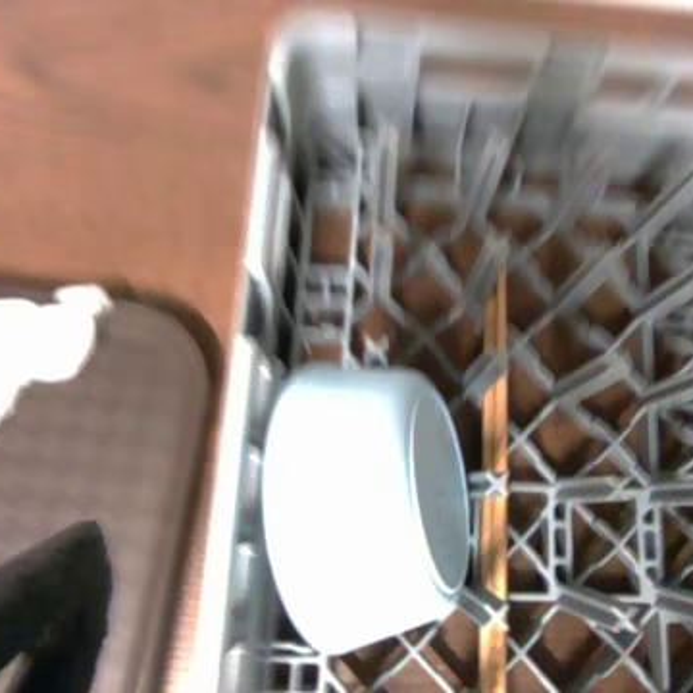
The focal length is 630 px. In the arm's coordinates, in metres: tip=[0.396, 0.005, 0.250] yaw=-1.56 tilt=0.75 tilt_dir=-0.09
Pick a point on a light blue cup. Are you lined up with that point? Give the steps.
Light blue cup: at (359, 511)
Where the gripper would land if lowered straight down: (395, 557)
Offset right in the image ~ -0.013 m
Offset up in the image ~ 0.015 m
Image right, in the arm's axes = (cos(yaw), sin(yaw)) = (cos(-1.56), sin(-1.56)) = (0.011, -1.000)
Image up, in the arm's axes = (-sin(yaw), cos(yaw)) = (1.000, 0.011)
Move = offset right * image right + offset up * image up = -0.013 * (0.011, -1.000) + 0.015 * (1.000, 0.011) = (0.015, 0.013) m
Target = tip + move = (0.396, 0.005) + (0.015, 0.013) = (0.411, 0.018) m
Length of the move = sqrt(0.015**2 + 0.013**2) = 0.01985 m
Lined up (within 0.02 m)? 0.01985 < 0.02, so yes
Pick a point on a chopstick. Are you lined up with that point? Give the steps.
Chopstick: at (491, 462)
Where the gripper would land if lowered straight down: (395, 557)
Offset right in the image ~ 0.051 m
Offset up in the image ~ 0.044 m
Image right, in the arm's axes = (cos(yaw), sin(yaw)) = (cos(-1.56), sin(-1.56)) = (0.011, -1.000)
Image up, in the arm's axes = (-sin(yaw), cos(yaw)) = (1.000, 0.011)
Move = offset right * image right + offset up * image up = 0.051 * (0.011, -1.000) + 0.044 * (1.000, 0.011) = (0.045, -0.051) m
Target = tip + move = (0.396, 0.005) + (0.045, -0.051) = (0.441, -0.046) m
Length of the move = sqrt(0.045**2 + (-0.051)**2) = 0.068 m
Lined up (within 0.02 m)? 0.068 >= 0.02, so no
